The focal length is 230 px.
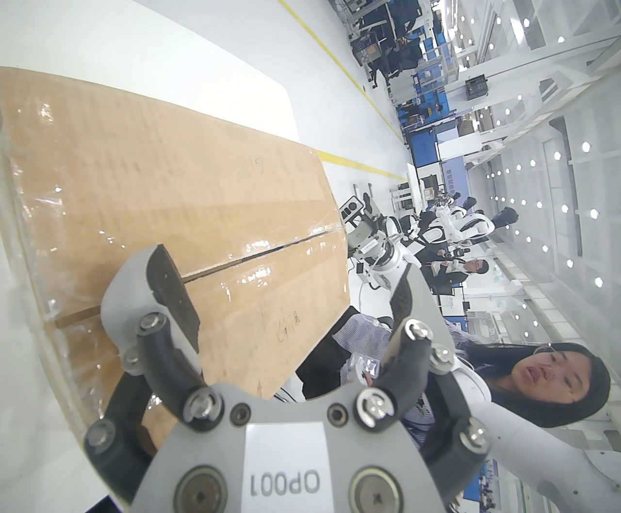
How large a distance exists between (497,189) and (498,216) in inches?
194.47

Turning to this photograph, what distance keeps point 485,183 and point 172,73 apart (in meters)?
8.28

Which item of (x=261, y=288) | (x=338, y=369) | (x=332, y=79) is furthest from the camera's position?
(x=332, y=79)

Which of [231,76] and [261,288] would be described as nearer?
[261,288]

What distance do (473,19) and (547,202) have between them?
4.82 metres

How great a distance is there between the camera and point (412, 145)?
686.1 cm

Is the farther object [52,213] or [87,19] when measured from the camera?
[87,19]

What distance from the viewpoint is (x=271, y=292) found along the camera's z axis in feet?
0.67

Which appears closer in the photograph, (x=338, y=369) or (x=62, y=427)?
(x=62, y=427)

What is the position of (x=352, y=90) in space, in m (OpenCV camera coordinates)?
(0.928, -2.601, 3.626)

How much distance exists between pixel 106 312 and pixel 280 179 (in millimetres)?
196

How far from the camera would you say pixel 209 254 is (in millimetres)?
156

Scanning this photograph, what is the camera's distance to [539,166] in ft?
17.09

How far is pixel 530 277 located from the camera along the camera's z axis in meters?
5.44

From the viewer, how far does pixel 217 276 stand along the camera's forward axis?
0.16m

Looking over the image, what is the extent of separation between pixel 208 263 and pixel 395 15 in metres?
6.01

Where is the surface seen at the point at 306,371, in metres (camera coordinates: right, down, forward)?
(0.040, 0.405, 0.785)

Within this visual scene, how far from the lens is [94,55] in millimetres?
253

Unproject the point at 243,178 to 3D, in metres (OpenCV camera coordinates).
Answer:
(-0.044, -0.063, 0.197)

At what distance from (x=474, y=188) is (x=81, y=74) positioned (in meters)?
8.33

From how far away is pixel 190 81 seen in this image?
36.9 centimetres

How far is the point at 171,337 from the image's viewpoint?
7.5 centimetres

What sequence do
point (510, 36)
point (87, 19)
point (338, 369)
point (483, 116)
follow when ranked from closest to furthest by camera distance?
point (87, 19) → point (338, 369) → point (510, 36) → point (483, 116)
